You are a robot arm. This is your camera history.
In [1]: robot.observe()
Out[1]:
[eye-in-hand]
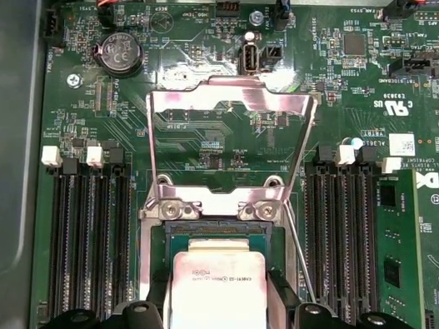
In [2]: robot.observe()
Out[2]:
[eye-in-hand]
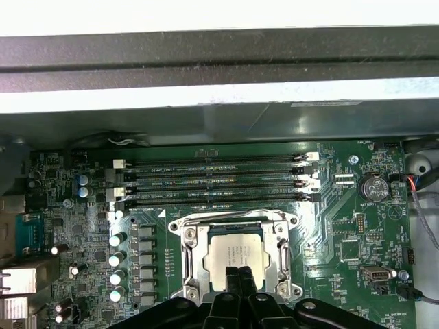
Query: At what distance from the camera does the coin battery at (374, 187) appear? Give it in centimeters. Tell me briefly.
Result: Looks like 21.3 cm.
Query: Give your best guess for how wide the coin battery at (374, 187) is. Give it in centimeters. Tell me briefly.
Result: roughly 2.3 cm
